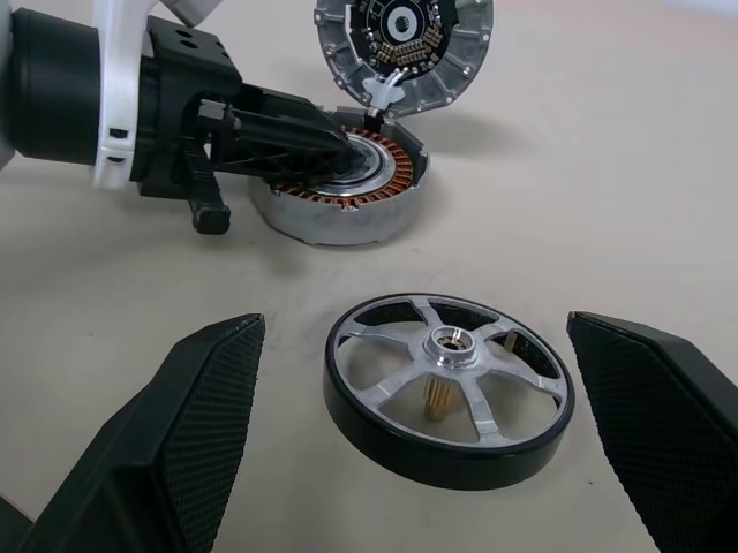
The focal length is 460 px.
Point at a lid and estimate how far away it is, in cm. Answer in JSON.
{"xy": [406, 57], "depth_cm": 24.1}
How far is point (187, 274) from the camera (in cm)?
20.2
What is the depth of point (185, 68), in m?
0.168
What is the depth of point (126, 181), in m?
0.176
